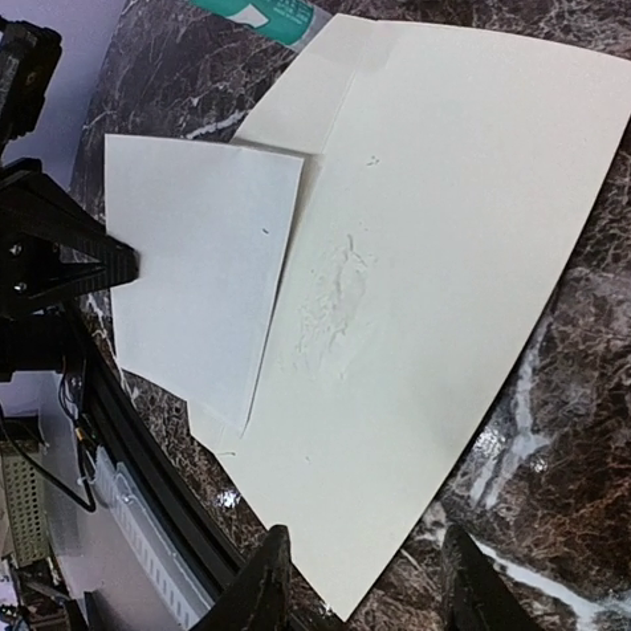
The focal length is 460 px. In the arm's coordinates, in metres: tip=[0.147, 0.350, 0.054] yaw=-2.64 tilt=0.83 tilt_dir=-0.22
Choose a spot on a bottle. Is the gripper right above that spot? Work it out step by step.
Bottle: pixel (286, 20)
Where the gripper would land: (464, 491)
Gap right in the image ≈ -0.057 m
Gap up in the image ≈ 0.176 m
Image right, in the arm's axes = (cos(yaw), sin(yaw)) = (cos(-2.64), sin(-2.64)) = (-0.877, -0.481)
Image up, in the arm's axes = (-sin(yaw), cos(yaw)) = (0.481, -0.877)
Move = gap right · image right + gap up · image up = -0.057 · (-0.877, -0.481) + 0.176 · (0.481, -0.877) = (0.135, -0.127) m
Target = tip + move = (0.147, 0.350) + (0.135, -0.127) = (0.282, 0.223) m
Distance to move = √(0.135² + (-0.127)²) = 0.185 m
Lined up (within 0.02 m)? 0.185 ≥ 0.02, so no
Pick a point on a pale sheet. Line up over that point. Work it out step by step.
Pale sheet: pixel (204, 210)
Where the gripper would land: (464, 491)
Gap right in the image ≈ -0.105 m
Gap up in the image ≈ 0.103 m
Image right, in the arm's axes = (cos(yaw), sin(yaw)) = (cos(-2.64), sin(-2.64)) = (-0.877, -0.481)
Image up, in the arm's axes = (-sin(yaw), cos(yaw)) = (0.481, -0.877)
Move = gap right · image right + gap up · image up = -0.105 · (-0.877, -0.481) + 0.103 · (0.481, -0.877) = (0.142, -0.040) m
Target = tip + move = (0.147, 0.350) + (0.142, -0.040) = (0.289, 0.310) m
Distance to move = √(0.142² + (-0.040)²) = 0.148 m
Lined up before the move (within 0.02 m)? 0.148 ≥ 0.02, so no
